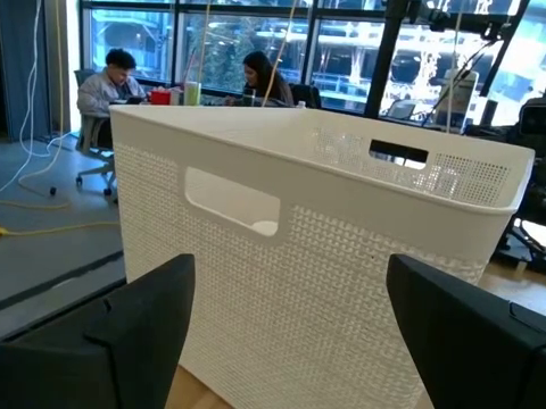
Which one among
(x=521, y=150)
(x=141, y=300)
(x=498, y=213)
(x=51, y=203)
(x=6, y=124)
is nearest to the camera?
(x=141, y=300)

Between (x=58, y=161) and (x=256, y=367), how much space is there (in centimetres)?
398.1

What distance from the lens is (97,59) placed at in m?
4.21

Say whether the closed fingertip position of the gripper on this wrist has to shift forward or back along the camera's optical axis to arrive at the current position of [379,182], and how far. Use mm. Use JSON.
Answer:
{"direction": "forward", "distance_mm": 67}

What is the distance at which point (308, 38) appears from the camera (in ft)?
11.61

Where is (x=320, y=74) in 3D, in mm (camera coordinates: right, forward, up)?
(446, 3585, 1253)

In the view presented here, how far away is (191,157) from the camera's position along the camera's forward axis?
0.810 ft

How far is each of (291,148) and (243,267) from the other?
0.33m

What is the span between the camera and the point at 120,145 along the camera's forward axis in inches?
11.59

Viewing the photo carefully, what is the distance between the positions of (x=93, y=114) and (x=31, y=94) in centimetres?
155.7

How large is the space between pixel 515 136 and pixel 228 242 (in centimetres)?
53.5

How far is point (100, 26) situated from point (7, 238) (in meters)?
3.04

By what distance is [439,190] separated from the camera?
49.0cm

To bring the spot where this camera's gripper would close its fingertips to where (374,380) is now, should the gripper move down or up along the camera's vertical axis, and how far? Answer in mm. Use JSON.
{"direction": "down", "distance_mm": 81}

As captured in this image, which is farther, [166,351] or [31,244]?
[31,244]

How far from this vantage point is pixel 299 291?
0.22 metres

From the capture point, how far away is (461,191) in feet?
1.56

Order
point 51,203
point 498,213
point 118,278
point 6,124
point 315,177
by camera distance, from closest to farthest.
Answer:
point 498,213, point 315,177, point 118,278, point 51,203, point 6,124

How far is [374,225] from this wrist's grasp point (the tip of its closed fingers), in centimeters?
8.8

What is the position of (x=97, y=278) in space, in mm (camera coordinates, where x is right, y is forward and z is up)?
(-926, 1868, -392)

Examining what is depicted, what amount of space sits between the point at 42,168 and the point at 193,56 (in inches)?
73.48

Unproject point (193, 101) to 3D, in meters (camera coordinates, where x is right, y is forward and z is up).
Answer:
(-0.507, 2.321, 0.656)

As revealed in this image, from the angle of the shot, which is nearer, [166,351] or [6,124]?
[166,351]

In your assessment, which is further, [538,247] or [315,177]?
[538,247]

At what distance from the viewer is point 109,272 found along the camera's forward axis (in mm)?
1956

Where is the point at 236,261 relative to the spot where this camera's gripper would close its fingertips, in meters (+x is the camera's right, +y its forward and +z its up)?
(-0.028, 0.138, -0.019)

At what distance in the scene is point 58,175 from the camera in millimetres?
3186
